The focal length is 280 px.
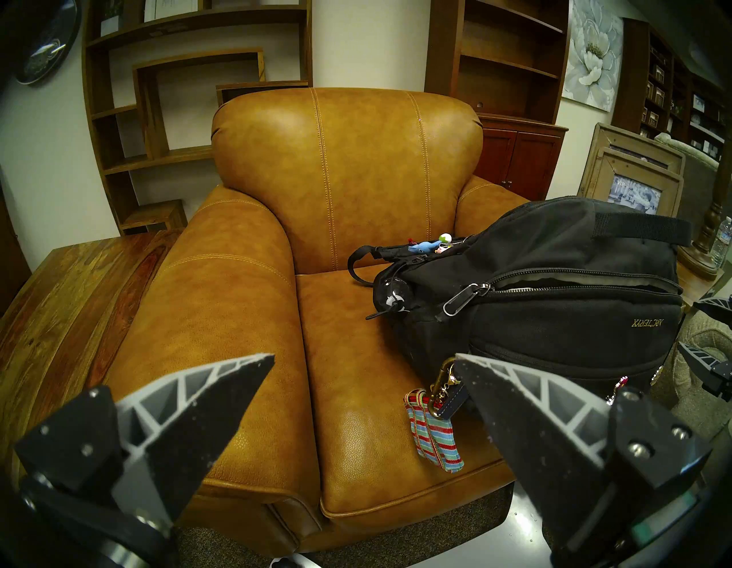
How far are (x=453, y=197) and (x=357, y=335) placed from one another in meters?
0.56

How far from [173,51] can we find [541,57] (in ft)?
7.52

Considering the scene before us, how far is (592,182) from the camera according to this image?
29.23 inches

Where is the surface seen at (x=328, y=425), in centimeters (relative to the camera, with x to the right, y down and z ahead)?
(-5.2, 21.1, 39.8)

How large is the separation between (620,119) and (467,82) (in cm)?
189.3

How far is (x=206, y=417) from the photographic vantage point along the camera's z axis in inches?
2.84

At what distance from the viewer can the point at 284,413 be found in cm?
29.2

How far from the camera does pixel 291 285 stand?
54.0 centimetres

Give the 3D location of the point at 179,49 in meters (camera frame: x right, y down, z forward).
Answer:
(-0.948, -1.197, 1.127)

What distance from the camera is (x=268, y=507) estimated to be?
26.6 centimetres

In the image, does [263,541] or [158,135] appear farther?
[158,135]

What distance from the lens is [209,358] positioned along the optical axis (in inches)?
11.42

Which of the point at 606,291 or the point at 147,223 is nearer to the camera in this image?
the point at 606,291

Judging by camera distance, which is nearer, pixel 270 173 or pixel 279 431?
pixel 279 431

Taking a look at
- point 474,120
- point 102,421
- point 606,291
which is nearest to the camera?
point 102,421

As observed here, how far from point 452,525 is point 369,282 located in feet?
2.25

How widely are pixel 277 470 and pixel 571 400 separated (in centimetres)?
27.5

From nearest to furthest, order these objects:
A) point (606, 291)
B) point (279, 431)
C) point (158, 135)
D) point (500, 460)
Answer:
point (606, 291)
point (279, 431)
point (500, 460)
point (158, 135)

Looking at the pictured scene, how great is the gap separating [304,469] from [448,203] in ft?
2.51

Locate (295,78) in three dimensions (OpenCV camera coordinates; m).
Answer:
(-0.379, -1.128, 1.411)

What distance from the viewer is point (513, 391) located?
77 millimetres

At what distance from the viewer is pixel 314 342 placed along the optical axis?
51.3 centimetres

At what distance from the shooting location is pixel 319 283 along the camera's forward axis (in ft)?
2.19
